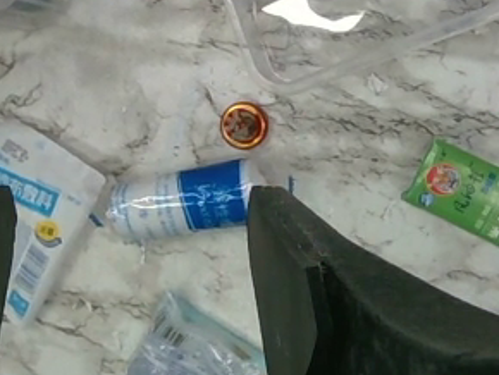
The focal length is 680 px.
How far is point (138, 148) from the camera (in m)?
0.397
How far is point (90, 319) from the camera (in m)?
0.408
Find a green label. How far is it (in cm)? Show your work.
Location: (458, 188)
Edge pixels: (463, 227), (493, 165)
Apparent size = sqrt((493 - 463)^2 + (227 - 165)^2) = 69 px
True size ≈ 3.2 cm
Distance = focal length * true size / apparent size = 680 * 3.2 / 69 = 31.5 cm
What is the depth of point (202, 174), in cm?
35.4
